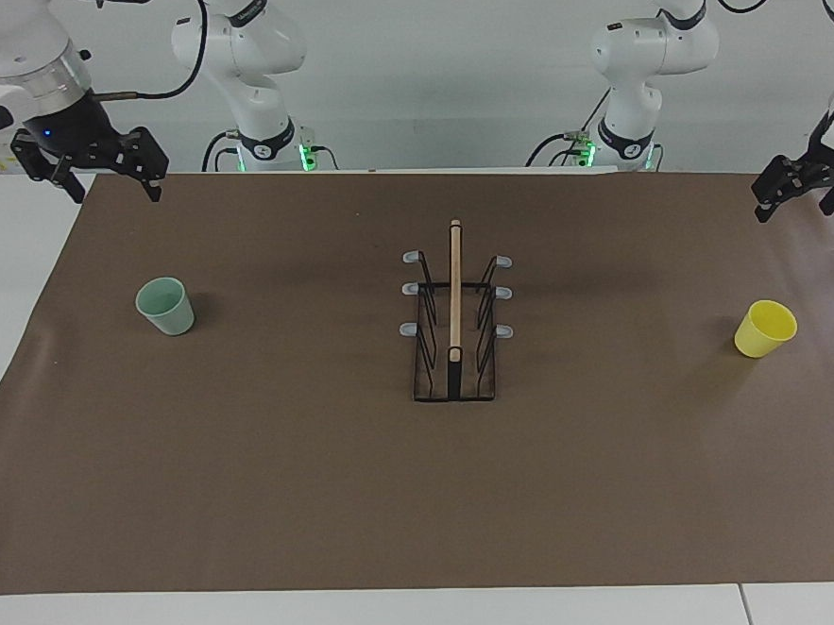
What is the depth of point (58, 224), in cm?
114.1
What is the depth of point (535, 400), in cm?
94.7
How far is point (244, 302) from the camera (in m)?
1.045
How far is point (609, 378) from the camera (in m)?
0.972
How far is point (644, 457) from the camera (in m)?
0.896
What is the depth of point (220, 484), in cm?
86.0
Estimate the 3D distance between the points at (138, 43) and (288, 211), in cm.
87.9
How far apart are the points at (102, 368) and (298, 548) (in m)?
0.459
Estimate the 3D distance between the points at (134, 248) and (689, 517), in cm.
107.2
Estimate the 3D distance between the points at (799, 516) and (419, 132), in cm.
151.5
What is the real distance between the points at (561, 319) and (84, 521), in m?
0.801
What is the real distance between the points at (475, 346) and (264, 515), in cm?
41.5
